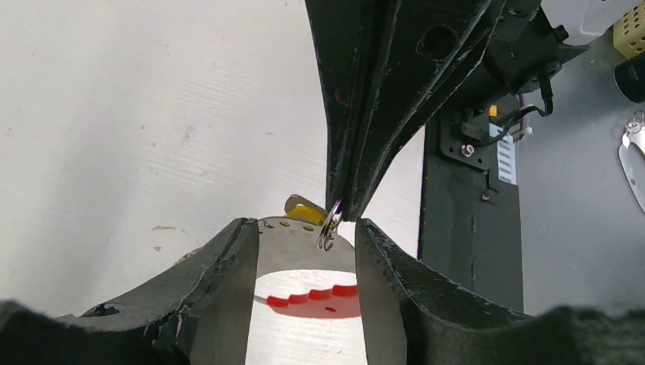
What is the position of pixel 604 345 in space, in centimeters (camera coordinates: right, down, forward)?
(2.1, 1.2, 3.2)

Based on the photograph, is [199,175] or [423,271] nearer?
[423,271]

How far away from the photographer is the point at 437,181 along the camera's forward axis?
470mm

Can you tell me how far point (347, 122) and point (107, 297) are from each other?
25.8 cm

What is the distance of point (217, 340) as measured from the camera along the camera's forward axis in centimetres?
8.5

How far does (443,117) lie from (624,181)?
1.056 ft

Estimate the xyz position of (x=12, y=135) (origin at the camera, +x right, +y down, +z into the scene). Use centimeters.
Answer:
(-22.9, -3.5, 31.0)

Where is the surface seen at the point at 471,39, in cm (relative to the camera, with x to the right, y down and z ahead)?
(4.6, -4.4, 13.4)

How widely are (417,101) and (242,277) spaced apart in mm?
65

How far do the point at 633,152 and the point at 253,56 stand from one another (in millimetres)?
584

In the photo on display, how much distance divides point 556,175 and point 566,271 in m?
0.123

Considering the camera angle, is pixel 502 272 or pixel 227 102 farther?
pixel 502 272

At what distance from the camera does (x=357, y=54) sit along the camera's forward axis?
0.365ft

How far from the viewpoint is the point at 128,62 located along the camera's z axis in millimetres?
366

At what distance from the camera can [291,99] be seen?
1.392 feet

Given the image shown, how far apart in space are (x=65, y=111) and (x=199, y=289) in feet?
1.032

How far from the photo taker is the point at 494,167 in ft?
1.679

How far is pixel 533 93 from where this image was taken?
0.570 m

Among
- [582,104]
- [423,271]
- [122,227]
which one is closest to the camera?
[423,271]

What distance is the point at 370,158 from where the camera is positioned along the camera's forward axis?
0.432 ft

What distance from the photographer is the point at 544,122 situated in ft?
1.920

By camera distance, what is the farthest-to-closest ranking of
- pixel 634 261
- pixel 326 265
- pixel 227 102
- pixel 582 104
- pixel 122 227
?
1. pixel 582 104
2. pixel 634 261
3. pixel 227 102
4. pixel 122 227
5. pixel 326 265

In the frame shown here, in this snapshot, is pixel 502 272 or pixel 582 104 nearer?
pixel 502 272
